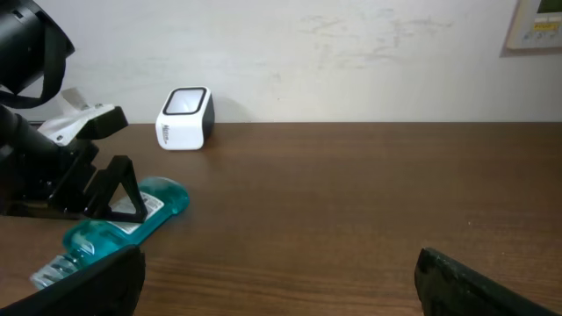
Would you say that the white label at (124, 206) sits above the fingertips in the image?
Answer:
Yes.
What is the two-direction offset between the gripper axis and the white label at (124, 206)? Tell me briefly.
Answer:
Shift 6.9 inches to the left and 4.5 inches down.
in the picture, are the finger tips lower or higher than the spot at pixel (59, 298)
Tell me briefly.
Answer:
In the picture, the finger tips appear higher than the spot at pixel (59, 298).
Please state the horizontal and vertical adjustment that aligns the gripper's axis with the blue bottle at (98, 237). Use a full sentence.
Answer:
The gripper should go 7.5 inches to the left and 5.1 inches down.
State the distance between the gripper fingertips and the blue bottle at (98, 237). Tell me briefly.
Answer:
The blue bottle at (98, 237) is 11.1 inches away.
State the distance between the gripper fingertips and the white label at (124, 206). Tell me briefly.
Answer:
The white label at (124, 206) is 11.3 inches away.
